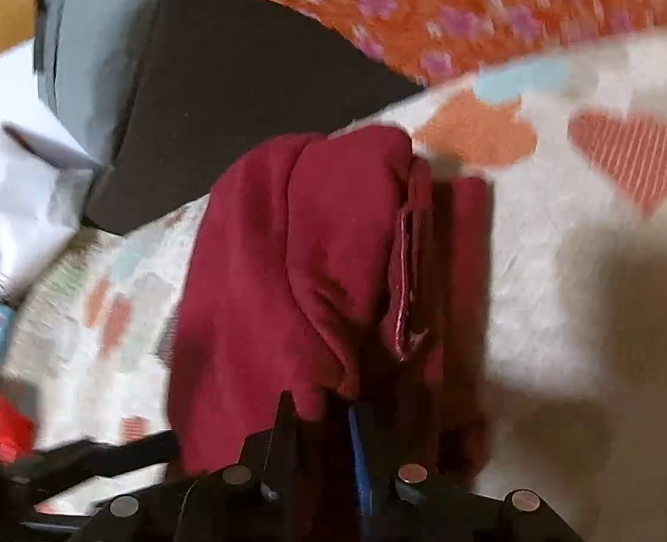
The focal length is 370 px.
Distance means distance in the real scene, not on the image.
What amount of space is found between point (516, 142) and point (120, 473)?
1.066ft

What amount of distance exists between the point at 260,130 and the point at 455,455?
368 millimetres

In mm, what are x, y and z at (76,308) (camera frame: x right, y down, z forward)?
(-460, 56, 545)

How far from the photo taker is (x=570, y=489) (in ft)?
0.358

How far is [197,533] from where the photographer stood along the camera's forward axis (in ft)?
0.172

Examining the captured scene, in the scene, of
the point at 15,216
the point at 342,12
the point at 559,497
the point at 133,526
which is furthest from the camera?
the point at 15,216

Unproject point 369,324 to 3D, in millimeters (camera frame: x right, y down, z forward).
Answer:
(14, 21, 142)

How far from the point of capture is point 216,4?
0.884ft

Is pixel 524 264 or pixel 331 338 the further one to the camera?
pixel 524 264

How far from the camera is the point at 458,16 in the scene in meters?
0.252

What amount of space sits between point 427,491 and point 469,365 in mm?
107

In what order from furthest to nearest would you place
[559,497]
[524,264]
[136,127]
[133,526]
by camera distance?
[136,127] → [524,264] → [559,497] → [133,526]

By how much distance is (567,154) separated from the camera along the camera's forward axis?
188 millimetres

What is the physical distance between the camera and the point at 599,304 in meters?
0.141

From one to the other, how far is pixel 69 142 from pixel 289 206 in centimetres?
73.4

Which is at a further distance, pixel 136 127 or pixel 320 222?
pixel 136 127

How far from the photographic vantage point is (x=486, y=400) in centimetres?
15.1

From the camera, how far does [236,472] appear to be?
0.241 ft

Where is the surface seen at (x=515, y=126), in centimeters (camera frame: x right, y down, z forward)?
(12.8, -10.4, 22.5)

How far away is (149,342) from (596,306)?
1.249 feet

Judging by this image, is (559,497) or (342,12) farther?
(342,12)

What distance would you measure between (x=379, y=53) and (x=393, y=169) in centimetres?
20.0

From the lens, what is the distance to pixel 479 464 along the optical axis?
0.137 meters
